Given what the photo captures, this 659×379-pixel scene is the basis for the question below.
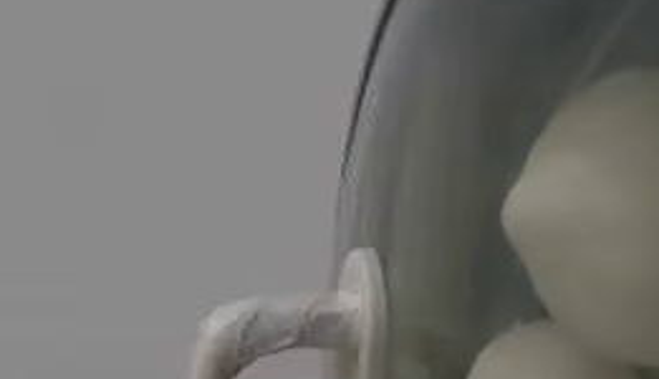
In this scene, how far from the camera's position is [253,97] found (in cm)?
56.4

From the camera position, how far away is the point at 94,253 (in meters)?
0.519

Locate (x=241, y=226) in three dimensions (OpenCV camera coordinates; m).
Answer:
(-0.060, 0.024, 0.547)

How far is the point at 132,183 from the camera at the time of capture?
1.751ft

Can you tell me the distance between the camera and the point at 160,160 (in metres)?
0.541

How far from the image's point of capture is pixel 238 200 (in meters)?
0.550

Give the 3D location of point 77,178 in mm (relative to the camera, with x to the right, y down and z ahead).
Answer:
(-165, -8, 525)

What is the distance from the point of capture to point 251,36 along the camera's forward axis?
57.1cm

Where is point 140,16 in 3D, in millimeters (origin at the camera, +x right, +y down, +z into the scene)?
(-129, -117, 555)

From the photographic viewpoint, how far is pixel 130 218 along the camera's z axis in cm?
52.9

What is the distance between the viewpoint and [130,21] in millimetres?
552

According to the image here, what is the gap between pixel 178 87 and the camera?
21.75 inches
